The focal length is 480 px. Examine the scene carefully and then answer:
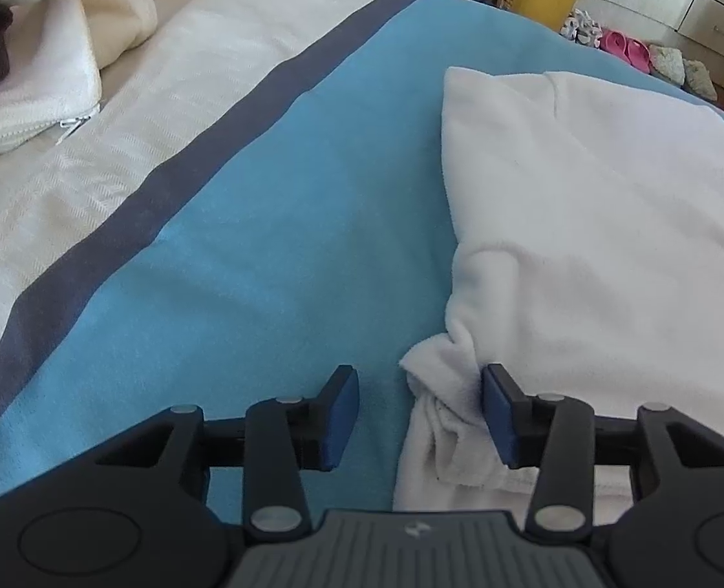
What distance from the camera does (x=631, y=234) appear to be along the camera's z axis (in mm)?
192

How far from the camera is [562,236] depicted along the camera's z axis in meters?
0.18

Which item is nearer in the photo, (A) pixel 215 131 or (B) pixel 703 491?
(B) pixel 703 491

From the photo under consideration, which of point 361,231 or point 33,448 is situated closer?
point 33,448

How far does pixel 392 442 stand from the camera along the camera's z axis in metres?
0.16

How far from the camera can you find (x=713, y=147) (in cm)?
24.9

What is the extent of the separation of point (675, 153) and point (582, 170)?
90mm

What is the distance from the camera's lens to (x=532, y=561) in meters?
0.05

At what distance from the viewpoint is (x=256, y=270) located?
19.0 centimetres

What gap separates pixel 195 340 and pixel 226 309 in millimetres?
18

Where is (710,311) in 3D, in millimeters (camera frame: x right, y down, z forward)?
(153, 10, 173)

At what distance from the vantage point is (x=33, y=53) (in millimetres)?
206

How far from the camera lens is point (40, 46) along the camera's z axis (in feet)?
0.68

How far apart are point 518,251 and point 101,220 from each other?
0.18 m

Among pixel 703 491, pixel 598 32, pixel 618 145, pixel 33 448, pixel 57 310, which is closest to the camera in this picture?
pixel 703 491

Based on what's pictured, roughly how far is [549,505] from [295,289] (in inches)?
5.47

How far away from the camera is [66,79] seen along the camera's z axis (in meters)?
0.22

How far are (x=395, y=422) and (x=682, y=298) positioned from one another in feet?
0.44

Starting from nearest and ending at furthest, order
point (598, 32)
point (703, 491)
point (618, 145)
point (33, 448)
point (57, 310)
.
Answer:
1. point (703, 491)
2. point (33, 448)
3. point (57, 310)
4. point (618, 145)
5. point (598, 32)

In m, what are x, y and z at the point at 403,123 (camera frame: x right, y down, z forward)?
(0.022, -0.092, 0.249)

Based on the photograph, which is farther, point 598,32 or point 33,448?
point 598,32

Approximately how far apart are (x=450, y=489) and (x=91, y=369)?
0.13 m

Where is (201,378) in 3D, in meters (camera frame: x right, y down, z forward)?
(-0.058, 0.030, 0.164)
